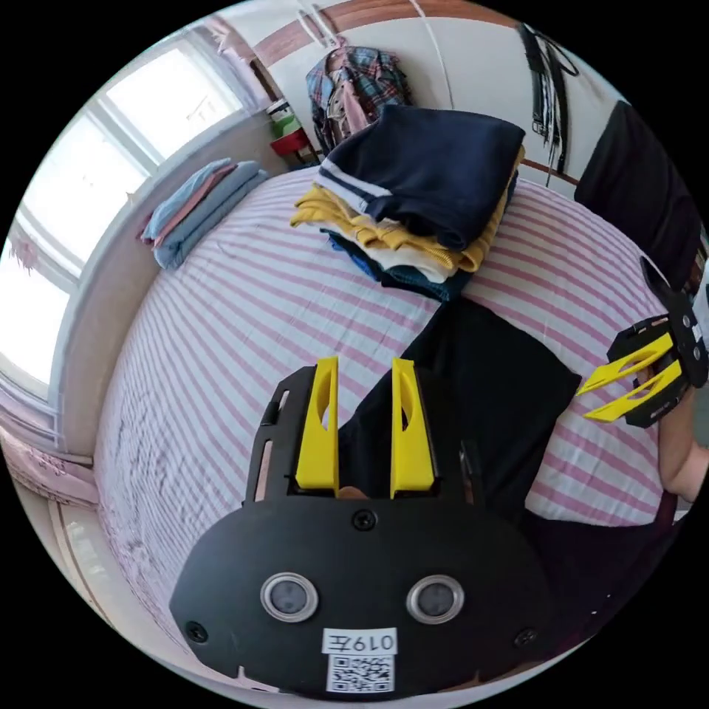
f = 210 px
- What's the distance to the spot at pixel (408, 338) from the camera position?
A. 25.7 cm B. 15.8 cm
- A
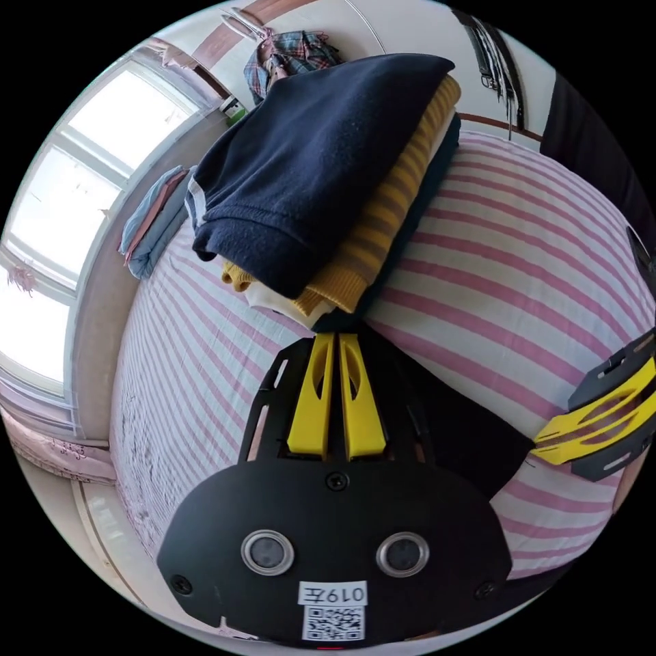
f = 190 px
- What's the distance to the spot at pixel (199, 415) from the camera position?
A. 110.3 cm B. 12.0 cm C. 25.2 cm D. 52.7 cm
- C
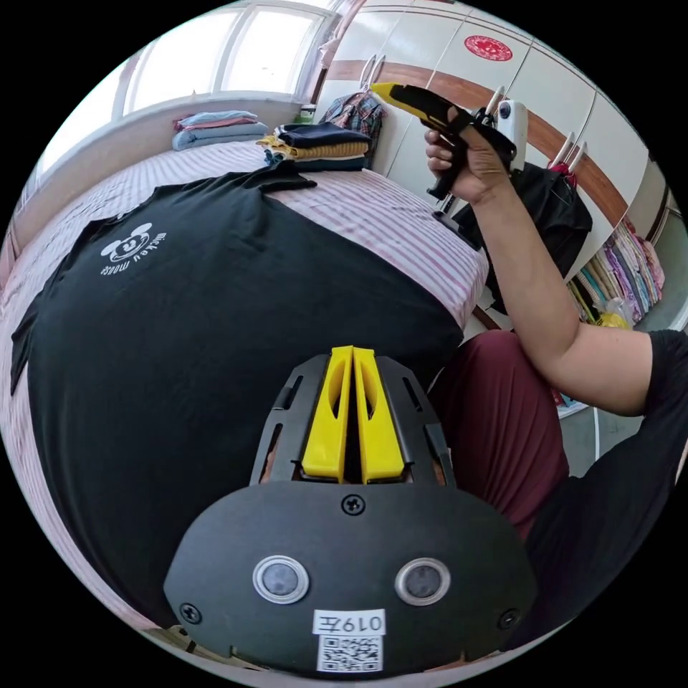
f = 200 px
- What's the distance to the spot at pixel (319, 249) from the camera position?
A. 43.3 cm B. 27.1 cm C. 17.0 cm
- B
